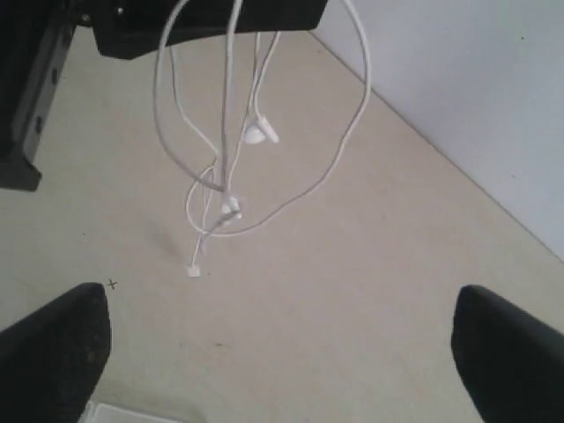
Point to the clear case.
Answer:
(115,414)

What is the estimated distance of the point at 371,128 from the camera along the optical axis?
1.720ft

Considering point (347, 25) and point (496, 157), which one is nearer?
point (496, 157)

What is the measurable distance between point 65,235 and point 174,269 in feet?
0.332

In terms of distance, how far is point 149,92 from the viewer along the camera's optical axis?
19.16 inches

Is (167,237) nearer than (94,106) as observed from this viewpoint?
Yes

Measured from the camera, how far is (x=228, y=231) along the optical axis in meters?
0.426

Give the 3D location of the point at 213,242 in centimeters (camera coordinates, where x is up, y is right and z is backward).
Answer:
(-4.6, -6.5, -41.7)

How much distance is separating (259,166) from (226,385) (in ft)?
0.715

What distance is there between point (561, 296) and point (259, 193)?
33.7 centimetres

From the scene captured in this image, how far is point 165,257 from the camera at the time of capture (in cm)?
40.2

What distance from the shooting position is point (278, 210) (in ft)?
1.465

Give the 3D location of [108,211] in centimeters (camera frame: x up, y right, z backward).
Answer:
(-1.6, -16.2, -41.2)

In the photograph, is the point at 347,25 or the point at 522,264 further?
the point at 347,25

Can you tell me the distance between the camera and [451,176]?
1.680ft

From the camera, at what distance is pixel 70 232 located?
0.396m

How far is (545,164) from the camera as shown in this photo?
17.25 inches

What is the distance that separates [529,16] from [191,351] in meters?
0.405
